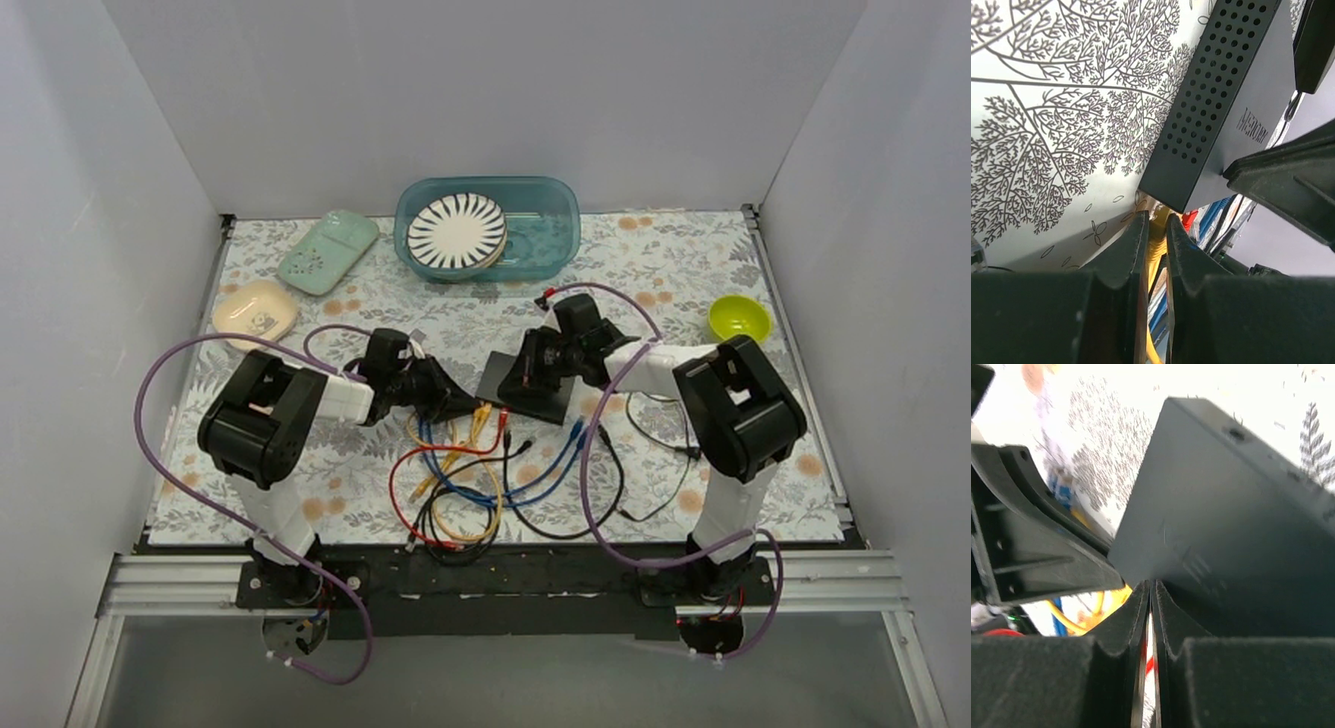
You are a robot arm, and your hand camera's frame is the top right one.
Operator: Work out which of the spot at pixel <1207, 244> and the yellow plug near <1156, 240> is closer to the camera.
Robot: The yellow plug near <1156, 240>.
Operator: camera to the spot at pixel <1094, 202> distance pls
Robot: Approx. 11.6 centimeters.
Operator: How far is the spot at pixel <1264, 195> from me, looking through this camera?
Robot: Approx. 16.1 centimeters.
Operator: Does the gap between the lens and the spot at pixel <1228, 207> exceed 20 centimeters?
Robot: Yes.
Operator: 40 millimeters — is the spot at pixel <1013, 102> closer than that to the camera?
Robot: No.
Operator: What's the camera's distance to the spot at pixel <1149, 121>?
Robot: Approx. 12.2 centimeters.
